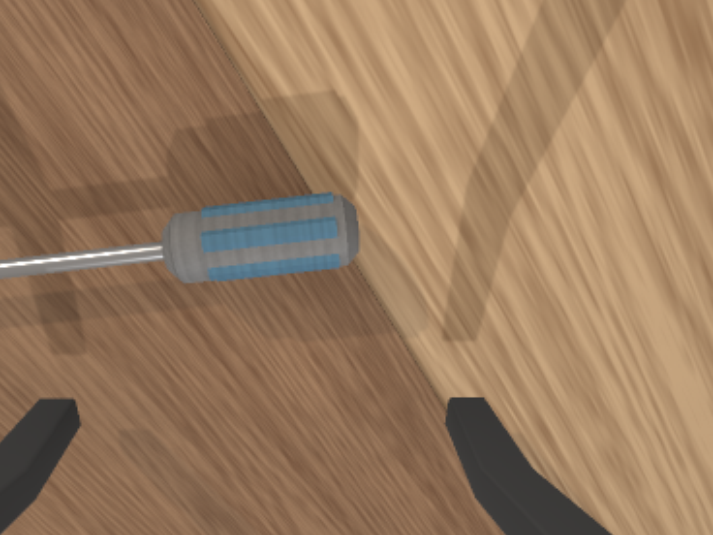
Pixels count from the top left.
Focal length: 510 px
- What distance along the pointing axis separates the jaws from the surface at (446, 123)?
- 1.6cm
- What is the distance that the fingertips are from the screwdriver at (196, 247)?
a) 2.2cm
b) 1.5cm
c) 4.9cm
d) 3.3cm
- c)
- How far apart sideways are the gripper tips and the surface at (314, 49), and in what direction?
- 1.3cm to the right
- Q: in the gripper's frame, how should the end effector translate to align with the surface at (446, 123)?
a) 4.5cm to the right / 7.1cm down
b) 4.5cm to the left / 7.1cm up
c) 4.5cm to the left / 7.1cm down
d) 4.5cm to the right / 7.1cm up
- d)
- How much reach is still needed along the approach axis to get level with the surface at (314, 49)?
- 1.6cm
